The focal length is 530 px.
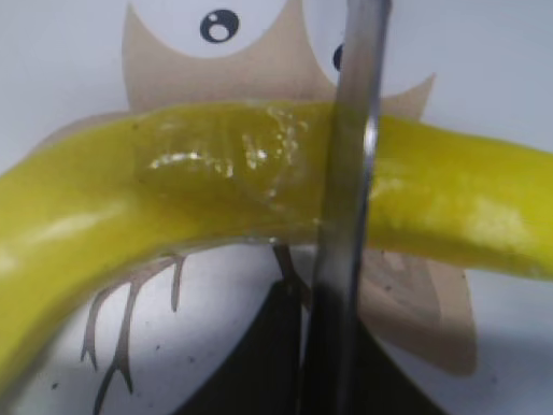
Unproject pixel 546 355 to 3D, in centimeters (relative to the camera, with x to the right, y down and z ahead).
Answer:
(7.1, 3.9, 14.0)

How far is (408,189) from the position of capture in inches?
4.27

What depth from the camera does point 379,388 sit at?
78mm

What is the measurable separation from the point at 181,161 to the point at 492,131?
0.083 meters

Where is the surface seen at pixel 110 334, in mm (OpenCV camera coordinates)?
(-40, 31, 131)

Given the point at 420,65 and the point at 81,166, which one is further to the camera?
the point at 420,65

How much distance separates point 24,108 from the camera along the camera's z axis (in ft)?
0.423

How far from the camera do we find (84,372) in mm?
131

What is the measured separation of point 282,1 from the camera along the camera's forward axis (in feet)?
0.436

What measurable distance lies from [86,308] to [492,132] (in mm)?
111

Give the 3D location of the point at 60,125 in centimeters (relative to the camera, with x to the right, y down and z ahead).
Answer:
(-5.2, -2.0, 13.0)

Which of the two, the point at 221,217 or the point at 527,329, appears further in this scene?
the point at 527,329

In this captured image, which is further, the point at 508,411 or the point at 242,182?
the point at 508,411

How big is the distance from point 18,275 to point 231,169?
0.142ft

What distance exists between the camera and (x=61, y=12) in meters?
0.129

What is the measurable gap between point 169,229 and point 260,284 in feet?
0.116

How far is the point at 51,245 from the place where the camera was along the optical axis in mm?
100

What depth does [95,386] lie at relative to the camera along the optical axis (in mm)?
131

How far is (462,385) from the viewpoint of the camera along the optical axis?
138 mm

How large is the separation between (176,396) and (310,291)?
41mm

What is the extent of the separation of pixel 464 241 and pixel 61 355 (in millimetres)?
96
